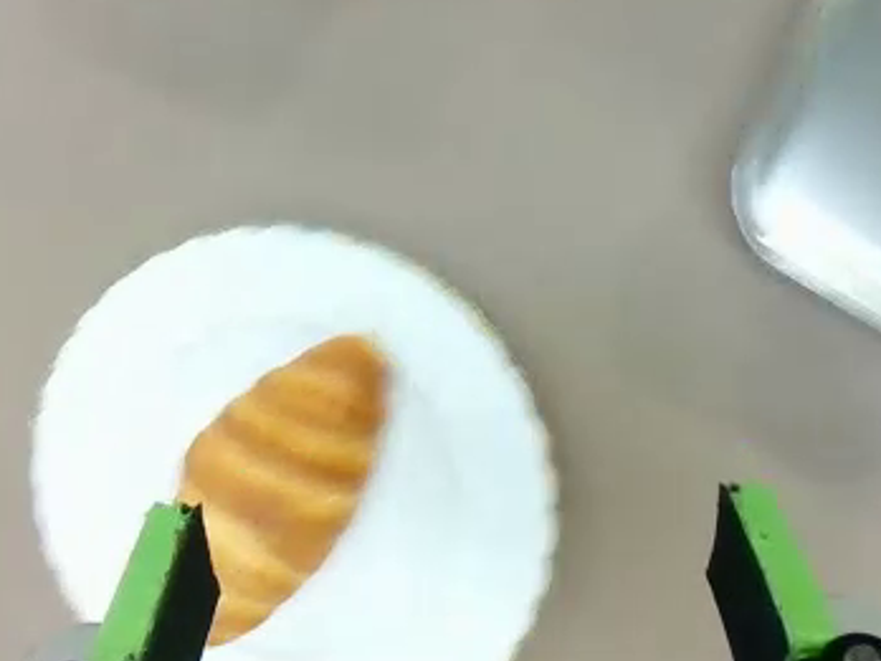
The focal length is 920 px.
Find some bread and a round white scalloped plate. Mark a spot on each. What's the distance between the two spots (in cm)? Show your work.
Bread: pixel (279, 467), depth ≈ 33.7 cm
Round white scalloped plate: pixel (421, 601), depth ≈ 35.2 cm
Difference across the image ≈ 8.0 cm
Depth difference = 35.2 - 33.7 = 1.5 cm
Straight-line distance = √(difference across the image² + depth difference²) = √(8.0² + 1.5²) = 8.1 cm
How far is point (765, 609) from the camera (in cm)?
10.4
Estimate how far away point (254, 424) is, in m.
0.343
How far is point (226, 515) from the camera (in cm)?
33.4
